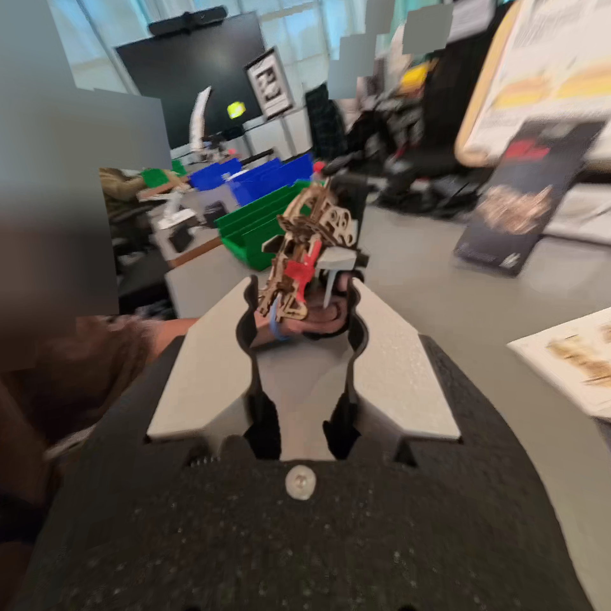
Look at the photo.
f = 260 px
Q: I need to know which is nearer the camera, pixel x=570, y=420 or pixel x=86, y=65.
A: Pixel x=570, y=420
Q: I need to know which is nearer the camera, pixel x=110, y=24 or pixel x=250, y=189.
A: Pixel x=250, y=189
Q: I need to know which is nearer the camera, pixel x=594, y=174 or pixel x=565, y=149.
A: Pixel x=565, y=149
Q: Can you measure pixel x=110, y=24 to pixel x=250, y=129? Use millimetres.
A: 2102 mm
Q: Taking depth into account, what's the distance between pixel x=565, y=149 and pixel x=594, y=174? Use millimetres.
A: 318 mm
